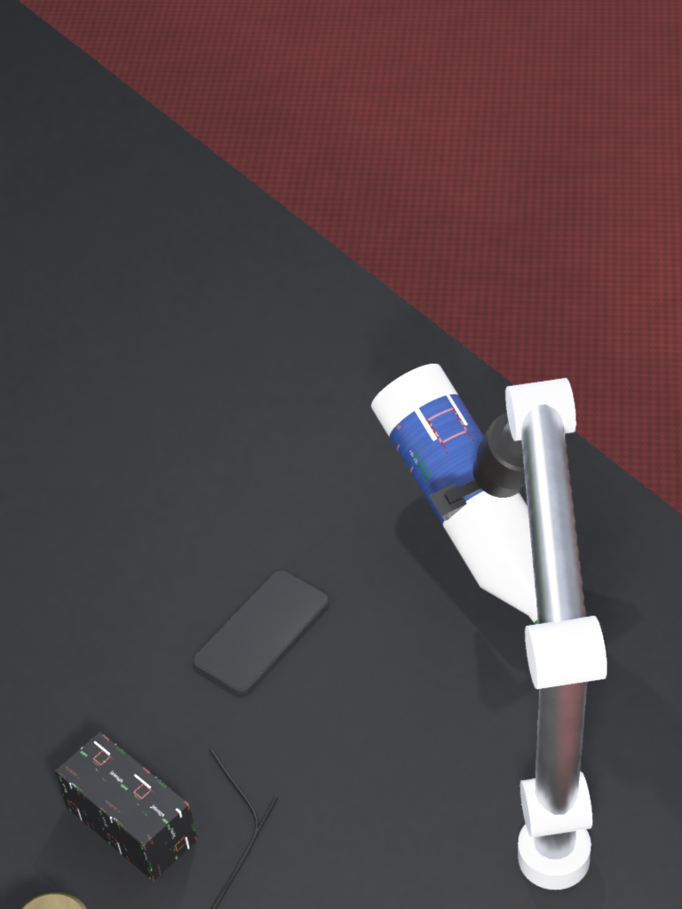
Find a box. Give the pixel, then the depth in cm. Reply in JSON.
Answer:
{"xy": [127, 805], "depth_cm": 187.5}

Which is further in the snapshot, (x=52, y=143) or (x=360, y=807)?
(x=52, y=143)

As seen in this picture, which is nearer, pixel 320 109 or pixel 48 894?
pixel 48 894

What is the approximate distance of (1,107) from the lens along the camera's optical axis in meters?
2.75

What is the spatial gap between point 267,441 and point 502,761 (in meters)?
0.52

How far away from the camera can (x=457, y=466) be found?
6.667ft

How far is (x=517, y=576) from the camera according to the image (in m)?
2.00

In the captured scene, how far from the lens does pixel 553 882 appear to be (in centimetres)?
184.7

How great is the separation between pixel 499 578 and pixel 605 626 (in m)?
0.14

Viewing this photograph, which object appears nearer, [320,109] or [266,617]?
[266,617]

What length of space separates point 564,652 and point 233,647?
1.904ft

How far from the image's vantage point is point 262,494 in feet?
7.31

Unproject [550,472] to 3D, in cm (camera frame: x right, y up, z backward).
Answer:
(19.0, -1.7, -174.9)

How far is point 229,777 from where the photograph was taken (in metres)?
1.97

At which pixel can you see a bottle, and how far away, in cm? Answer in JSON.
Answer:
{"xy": [449, 460], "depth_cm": 203.5}

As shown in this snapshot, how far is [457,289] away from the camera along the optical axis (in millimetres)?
3520

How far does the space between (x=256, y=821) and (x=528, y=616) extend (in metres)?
0.38

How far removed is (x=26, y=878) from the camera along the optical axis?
190.7 cm

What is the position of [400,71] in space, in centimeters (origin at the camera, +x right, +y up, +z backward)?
(12.4, 79.2, -397.2)
